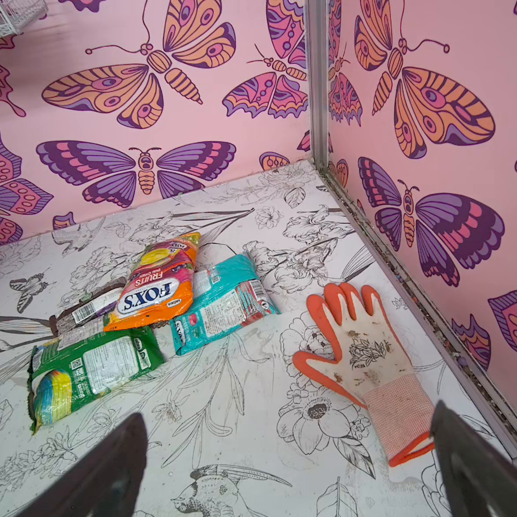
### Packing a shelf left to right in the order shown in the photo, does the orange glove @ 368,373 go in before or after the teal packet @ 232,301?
after

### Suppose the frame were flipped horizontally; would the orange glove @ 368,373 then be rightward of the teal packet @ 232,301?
no

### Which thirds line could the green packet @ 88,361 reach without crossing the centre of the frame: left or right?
left

